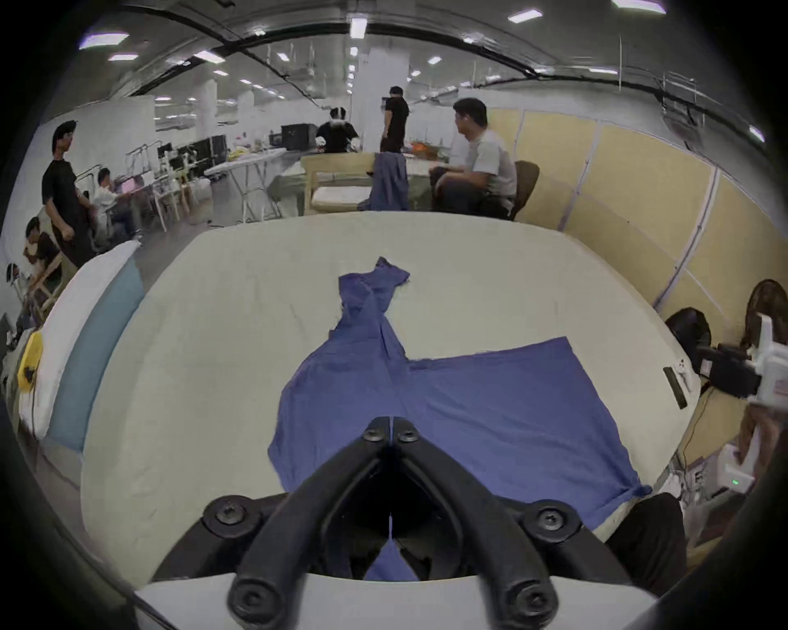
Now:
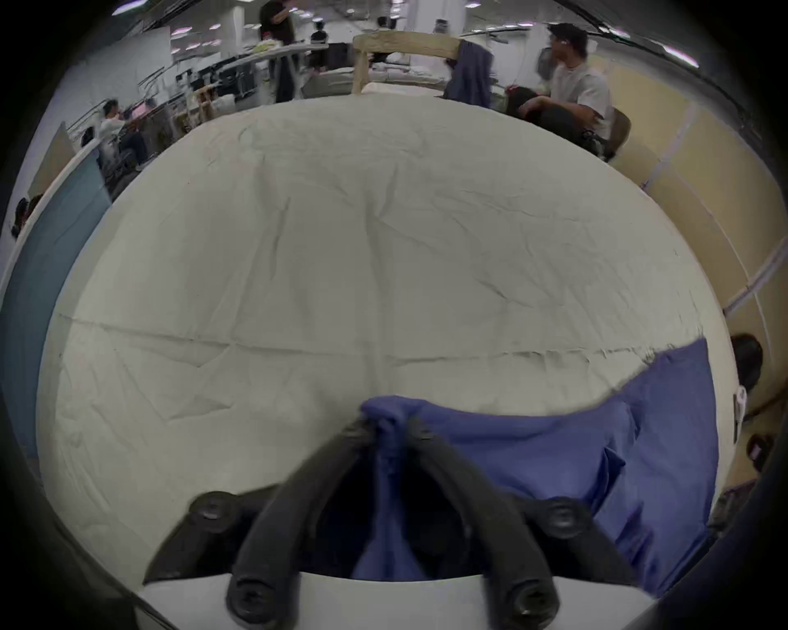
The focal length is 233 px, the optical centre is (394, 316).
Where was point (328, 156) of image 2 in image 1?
[294, 282]
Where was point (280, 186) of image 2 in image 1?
[273, 302]
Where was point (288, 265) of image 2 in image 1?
[283, 341]
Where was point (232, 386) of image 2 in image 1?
[266, 383]
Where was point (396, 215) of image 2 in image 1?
[325, 316]
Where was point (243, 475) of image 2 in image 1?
[269, 412]
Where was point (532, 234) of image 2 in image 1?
[391, 313]
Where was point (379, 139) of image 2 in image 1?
[320, 266]
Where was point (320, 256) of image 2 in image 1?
[295, 337]
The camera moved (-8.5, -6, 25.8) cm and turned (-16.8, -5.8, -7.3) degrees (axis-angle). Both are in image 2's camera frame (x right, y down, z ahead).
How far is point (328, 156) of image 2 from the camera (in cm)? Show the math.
Same point in image 1: (294, 282)
Lens distortion: too large to triangulate
Estimated depth ≈ 23.6 cm
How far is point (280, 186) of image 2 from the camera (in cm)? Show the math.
Same point in image 1: (273, 302)
Lens distortion: too large to triangulate
Estimated depth ≈ 20.2 cm
